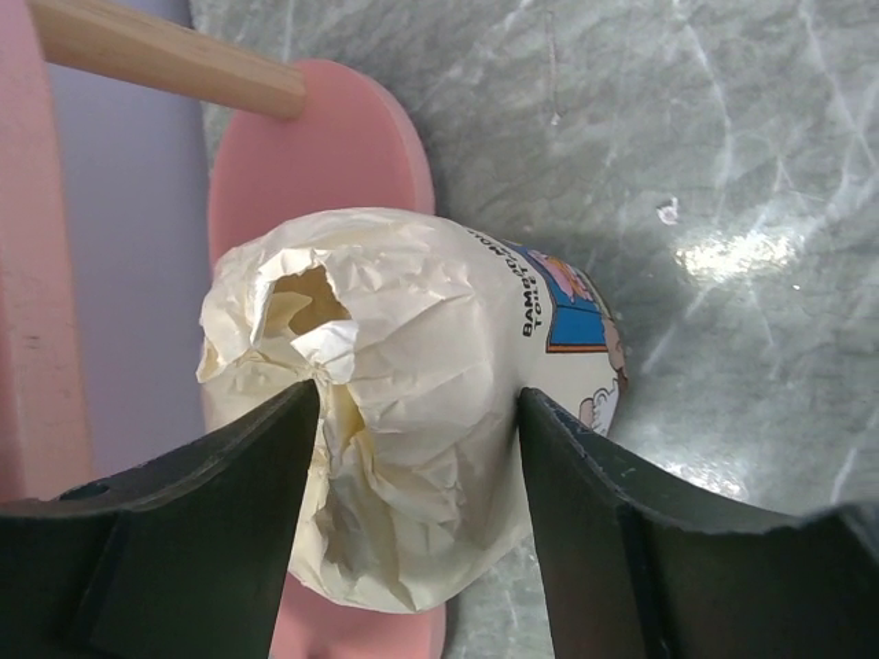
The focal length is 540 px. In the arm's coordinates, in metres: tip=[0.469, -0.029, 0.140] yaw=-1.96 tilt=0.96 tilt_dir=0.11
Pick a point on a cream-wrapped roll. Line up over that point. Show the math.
Cream-wrapped roll: at (419, 319)
Where the gripper would land: (416, 396)
Gap right in the picture: about 0.015 m
Gap up in the picture: about 0.022 m
Picture right, in the arm's axes = (cos(yaw), sin(yaw)) = (cos(-1.96), sin(-1.96)) = (-0.379, -0.925)
Picture up, in the arm's axes = (-sin(yaw), cos(yaw)) = (0.925, -0.379)
Move = gap right * picture right + gap up * picture up = 0.015 * (-0.379, -0.925) + 0.022 * (0.925, -0.379) = (0.015, -0.022) m
New position = tip + move = (0.469, -0.029) + (0.015, -0.022) = (0.484, -0.051) m
Distance to move = sqrt(0.015^2 + (-0.022)^2) = 0.027 m
Lined up before moving (within 0.02 m)? 0.027 >= 0.02, so no
